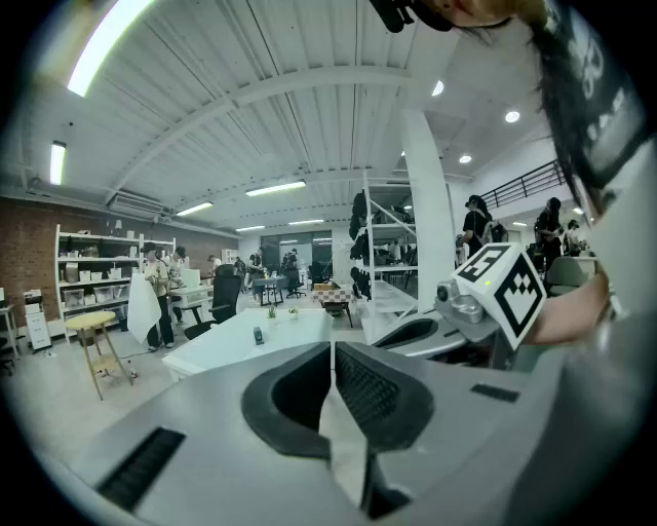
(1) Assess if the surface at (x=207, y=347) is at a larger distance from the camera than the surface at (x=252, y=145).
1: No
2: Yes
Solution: 1
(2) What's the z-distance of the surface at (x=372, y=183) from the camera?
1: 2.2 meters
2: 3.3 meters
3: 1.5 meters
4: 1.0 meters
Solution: 3
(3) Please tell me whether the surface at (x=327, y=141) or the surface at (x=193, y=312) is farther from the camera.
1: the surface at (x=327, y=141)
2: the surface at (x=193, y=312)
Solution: 1
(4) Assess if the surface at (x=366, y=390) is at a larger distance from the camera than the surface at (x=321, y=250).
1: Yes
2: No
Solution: 2
